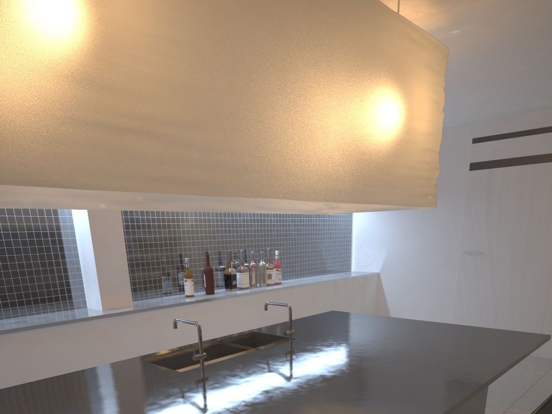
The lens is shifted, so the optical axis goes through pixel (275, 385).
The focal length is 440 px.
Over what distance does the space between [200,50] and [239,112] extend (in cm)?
11

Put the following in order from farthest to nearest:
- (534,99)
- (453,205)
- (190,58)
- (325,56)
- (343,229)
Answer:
1. (343,229)
2. (453,205)
3. (534,99)
4. (325,56)
5. (190,58)

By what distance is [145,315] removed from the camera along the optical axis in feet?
5.77

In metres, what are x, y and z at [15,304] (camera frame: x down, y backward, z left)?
(-0.29, -1.60, 0.94)

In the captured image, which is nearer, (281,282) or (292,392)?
(292,392)

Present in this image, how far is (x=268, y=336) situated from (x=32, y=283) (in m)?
0.91

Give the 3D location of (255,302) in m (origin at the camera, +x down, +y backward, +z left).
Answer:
(-0.41, -2.20, 0.10)

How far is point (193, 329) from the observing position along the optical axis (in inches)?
76.7

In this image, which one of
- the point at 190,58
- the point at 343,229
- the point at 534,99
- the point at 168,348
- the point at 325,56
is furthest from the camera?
the point at 343,229

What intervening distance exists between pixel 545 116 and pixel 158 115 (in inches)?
91.5

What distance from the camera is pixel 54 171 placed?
1.87ft

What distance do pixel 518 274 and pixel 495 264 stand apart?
13cm

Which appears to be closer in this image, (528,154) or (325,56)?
(325,56)

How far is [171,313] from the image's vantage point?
1.85 m

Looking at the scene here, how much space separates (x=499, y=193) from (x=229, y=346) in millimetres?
1890

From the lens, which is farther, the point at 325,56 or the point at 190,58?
the point at 325,56

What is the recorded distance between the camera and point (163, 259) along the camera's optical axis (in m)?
2.00

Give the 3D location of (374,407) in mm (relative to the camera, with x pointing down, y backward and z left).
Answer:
(41, -837, -187)

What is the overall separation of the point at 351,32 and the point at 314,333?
2.55 ft

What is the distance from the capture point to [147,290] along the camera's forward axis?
1.98 meters

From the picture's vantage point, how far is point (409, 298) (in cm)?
289

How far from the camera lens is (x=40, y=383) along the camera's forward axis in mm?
1032

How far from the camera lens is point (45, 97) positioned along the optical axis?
0.54 m
